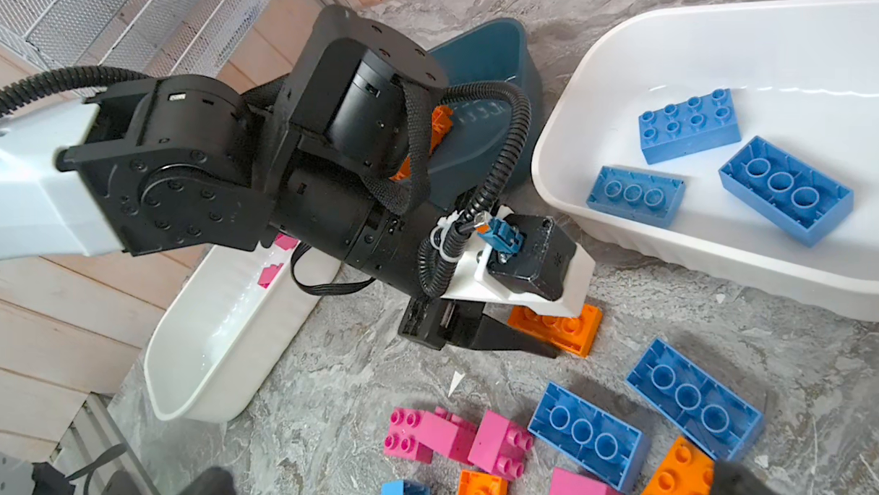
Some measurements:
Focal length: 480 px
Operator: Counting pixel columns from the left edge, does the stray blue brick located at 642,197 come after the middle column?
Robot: yes
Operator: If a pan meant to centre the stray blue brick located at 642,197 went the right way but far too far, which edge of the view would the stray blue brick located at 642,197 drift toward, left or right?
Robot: left
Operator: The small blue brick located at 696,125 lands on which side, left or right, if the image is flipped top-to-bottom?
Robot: right
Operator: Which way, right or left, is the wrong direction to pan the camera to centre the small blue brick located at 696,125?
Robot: left
